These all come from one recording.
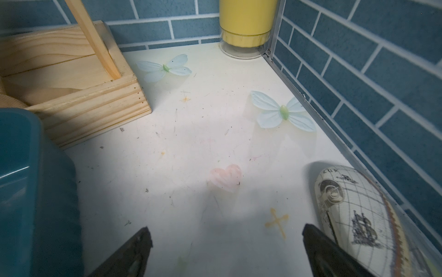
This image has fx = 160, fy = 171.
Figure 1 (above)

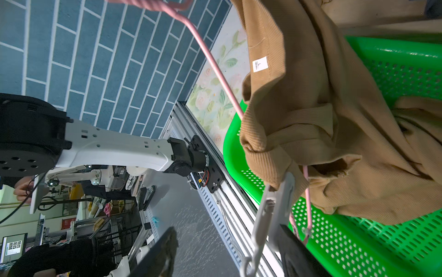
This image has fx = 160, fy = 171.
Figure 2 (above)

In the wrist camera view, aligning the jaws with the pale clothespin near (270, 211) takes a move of 3.2 cm right and 0.2 cm up.
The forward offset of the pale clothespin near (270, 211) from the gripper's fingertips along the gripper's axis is 1.3 cm.
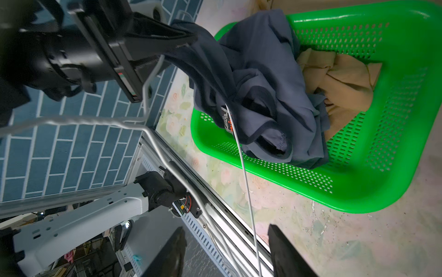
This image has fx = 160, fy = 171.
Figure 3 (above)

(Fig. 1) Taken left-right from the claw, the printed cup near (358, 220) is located 10.9 cm right.
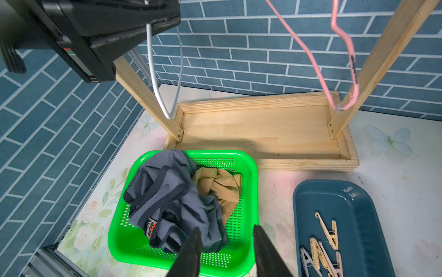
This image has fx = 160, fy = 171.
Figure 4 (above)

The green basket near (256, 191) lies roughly 29.1 cm from the fingertips.
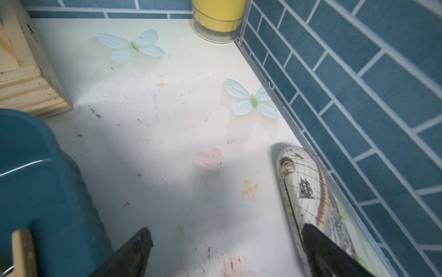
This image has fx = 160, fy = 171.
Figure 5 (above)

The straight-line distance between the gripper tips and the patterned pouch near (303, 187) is 13.5 cm.
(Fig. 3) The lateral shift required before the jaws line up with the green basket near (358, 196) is 18.8 cm right.
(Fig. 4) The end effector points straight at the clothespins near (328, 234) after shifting 25.0 cm right and 25.8 cm down.
